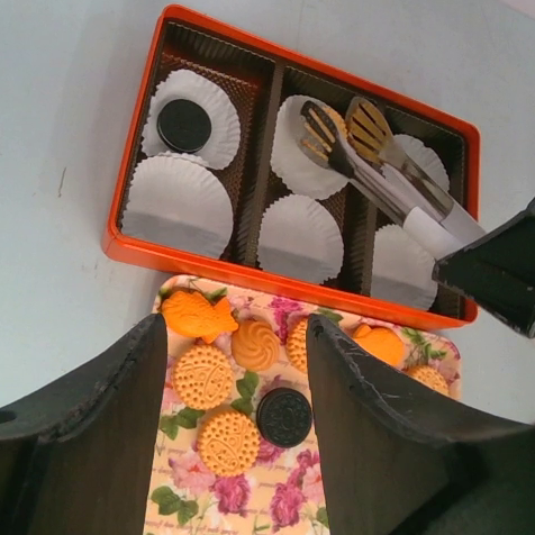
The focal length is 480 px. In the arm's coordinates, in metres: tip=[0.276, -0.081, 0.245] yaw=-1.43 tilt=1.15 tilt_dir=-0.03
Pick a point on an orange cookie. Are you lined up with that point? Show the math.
Orange cookie: pixel (229, 440)
Spot straight below the gripper: (128, 361)
Gap right in the image ≈ 0.076 m
Gap up in the image ≈ -0.058 m
Image right, in the arm's axes = (cos(yaw), sin(yaw)) = (cos(-1.43), sin(-1.43)) = (0.140, -0.990)
Image up, in the arm's axes = (-sin(yaw), cos(yaw)) = (0.990, 0.140)
Move = gap right * image right + gap up * image up = 0.076 * (0.140, -0.990) + (-0.058) * (0.990, 0.140) = (-0.047, -0.083) m
Goal = tip + move = (0.276, -0.081) + (-0.047, -0.083) = (0.229, -0.164) m
Length of the move = sqrt((-0.047)^2 + (-0.083)^2) = 0.095 m
Lined up (within 0.02 m)? 0.095 >= 0.02, so no
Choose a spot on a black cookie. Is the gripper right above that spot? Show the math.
Black cookie: pixel (282, 414)
Spot straight below the gripper: (128, 361)
Gap right in the image ≈ 0.121 m
Gap up in the image ≈ -0.040 m
Image right, in the arm's axes = (cos(yaw), sin(yaw)) = (cos(-1.43), sin(-1.43)) = (0.140, -0.990)
Image up, in the arm's axes = (-sin(yaw), cos(yaw)) = (0.990, 0.140)
Move = gap right * image right + gap up * image up = 0.121 * (0.140, -0.990) + (-0.040) * (0.990, 0.140) = (-0.023, -0.125) m
Goal = tip + move = (0.276, -0.081) + (-0.023, -0.125) = (0.253, -0.206) m
Length of the move = sqrt((-0.023)^2 + (-0.125)^2) = 0.127 m
Lined up (within 0.02 m)? 0.127 >= 0.02, so no
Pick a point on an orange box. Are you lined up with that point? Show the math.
Orange box: pixel (263, 73)
Spot straight below the gripper: (128, 361)
Gap right in the image ≈ 0.099 m
Gap up in the image ≈ 0.249 m
Image right, in the arm's axes = (cos(yaw), sin(yaw)) = (cos(-1.43), sin(-1.43)) = (0.140, -0.990)
Image up, in the arm's axes = (-sin(yaw), cos(yaw)) = (0.990, 0.140)
Move = gap right * image right + gap up * image up = 0.099 * (0.140, -0.990) + 0.249 * (0.990, 0.140) = (0.260, -0.063) m
Goal = tip + move = (0.276, -0.081) + (0.260, -0.063) = (0.536, -0.144) m
Length of the move = sqrt(0.260^2 + (-0.063)^2) = 0.268 m
Lined up (within 0.02 m)? 0.268 >= 0.02, so no
